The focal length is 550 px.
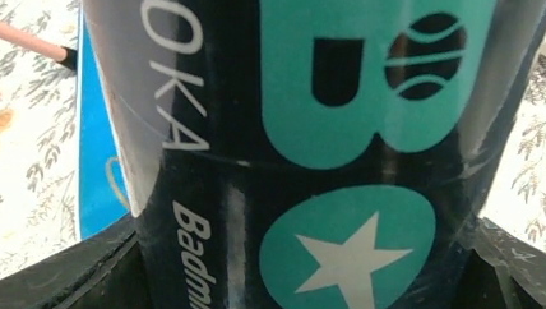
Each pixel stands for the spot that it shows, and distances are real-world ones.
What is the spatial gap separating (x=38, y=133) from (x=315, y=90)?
19.82 inches

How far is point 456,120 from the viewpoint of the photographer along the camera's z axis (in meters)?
0.067

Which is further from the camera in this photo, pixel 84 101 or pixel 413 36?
pixel 84 101

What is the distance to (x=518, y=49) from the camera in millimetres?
65

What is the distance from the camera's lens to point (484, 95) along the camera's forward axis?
0.067 m

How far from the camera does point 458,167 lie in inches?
2.90

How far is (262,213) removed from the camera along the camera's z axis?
7.3cm

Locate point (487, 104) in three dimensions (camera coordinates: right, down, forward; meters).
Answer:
(0.028, -0.006, 0.068)

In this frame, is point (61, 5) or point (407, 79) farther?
point (61, 5)

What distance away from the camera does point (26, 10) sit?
63.5 cm

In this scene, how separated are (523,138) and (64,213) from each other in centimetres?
35.6

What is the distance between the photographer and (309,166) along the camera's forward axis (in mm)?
67

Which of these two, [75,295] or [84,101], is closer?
[75,295]

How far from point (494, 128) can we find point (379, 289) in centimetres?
3.0

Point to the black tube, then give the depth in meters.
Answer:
(324, 81), 0.060 meters

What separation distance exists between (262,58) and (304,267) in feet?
0.113

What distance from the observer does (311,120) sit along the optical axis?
6.3cm

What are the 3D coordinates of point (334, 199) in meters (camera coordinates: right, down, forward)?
(0.008, 0.006, 0.071)
